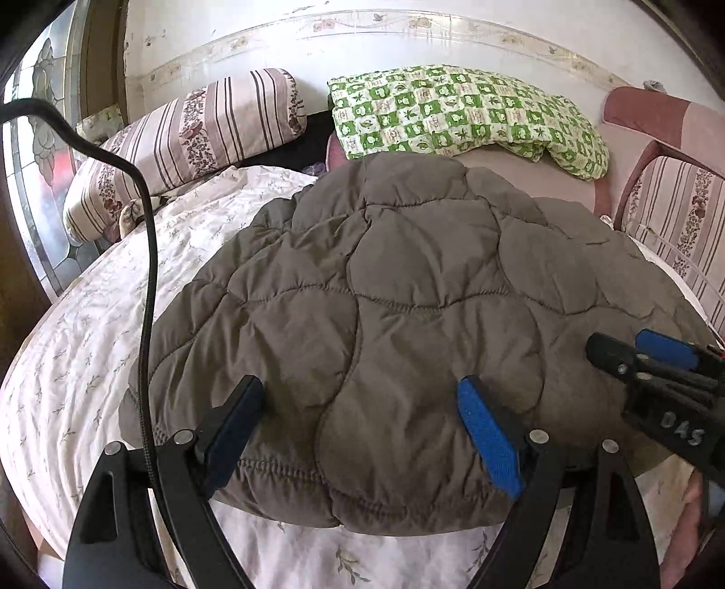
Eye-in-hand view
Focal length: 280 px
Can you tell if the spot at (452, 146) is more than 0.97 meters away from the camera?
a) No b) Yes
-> a)
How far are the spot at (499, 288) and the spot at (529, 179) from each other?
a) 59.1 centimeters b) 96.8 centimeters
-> a)
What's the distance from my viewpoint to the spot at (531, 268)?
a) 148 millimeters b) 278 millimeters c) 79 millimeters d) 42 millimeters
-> a)
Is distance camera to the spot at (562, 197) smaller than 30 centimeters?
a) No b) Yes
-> a)
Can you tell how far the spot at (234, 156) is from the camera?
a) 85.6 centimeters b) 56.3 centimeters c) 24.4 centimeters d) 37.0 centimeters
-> b)
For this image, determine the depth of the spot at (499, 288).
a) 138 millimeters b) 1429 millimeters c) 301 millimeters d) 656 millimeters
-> a)
